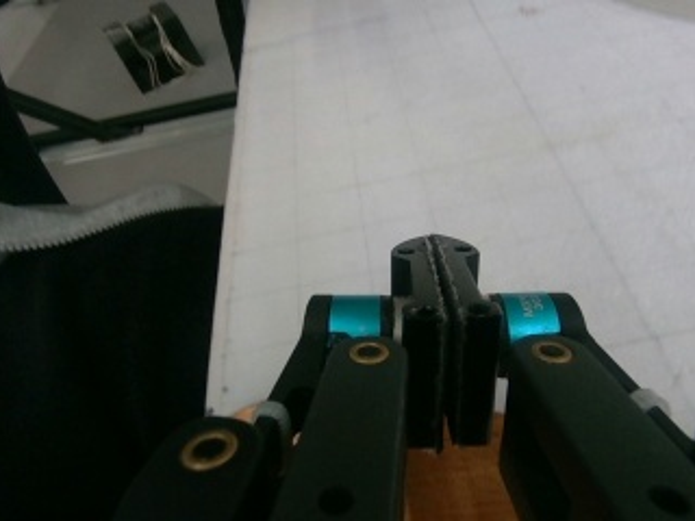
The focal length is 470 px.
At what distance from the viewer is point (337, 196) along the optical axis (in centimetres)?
17.4

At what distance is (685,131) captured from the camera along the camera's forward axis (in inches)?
6.04

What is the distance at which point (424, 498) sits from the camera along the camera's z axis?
88 mm

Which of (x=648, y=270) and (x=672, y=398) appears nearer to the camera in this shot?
(x=672, y=398)

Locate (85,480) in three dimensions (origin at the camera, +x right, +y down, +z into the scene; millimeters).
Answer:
(-112, 95, 209)

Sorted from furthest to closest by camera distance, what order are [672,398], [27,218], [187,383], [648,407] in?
[27,218] → [187,383] → [672,398] → [648,407]

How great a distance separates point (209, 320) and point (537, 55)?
201mm

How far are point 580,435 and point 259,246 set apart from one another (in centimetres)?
13.2

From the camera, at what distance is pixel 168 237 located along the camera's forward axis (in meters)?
0.283

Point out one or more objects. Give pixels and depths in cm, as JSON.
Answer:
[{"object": "spatula", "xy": [455, 489], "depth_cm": 8.7}]

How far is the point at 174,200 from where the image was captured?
33.7cm

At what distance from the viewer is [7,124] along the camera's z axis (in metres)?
0.407

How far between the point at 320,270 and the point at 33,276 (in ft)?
0.635

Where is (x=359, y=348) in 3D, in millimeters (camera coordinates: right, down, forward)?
(2, 13, 71)

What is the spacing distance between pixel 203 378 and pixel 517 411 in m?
0.197

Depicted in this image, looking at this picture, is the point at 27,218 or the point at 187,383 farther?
the point at 27,218

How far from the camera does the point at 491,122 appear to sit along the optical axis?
0.178 m

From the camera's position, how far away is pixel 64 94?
1631 millimetres
